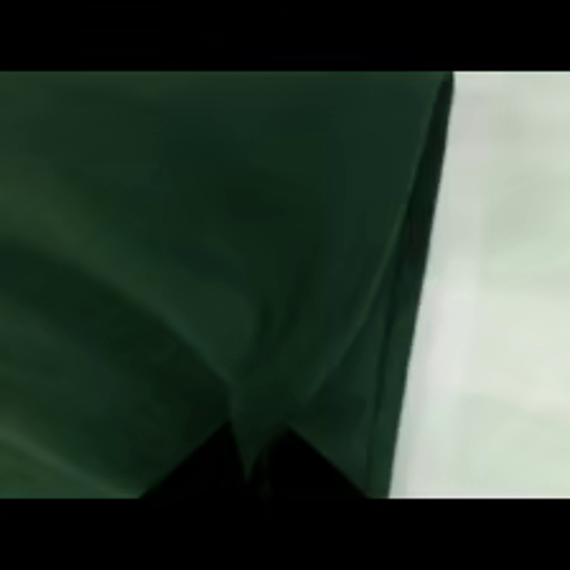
I need to know if the surface at (522,410) is closer than 500 millimeters to the camera. Write 1 for yes and 0 for no. 1
How much distance lies between the surface at (522,418) and the surface at (512,209), point to point? 75 millimeters.
Is the gap between the camera and the surface at (497,281) smaller than 300 millimeters? Write 1 for yes and 0 for no. 1
Give me the depth of the surface at (512,209). 183 millimeters.
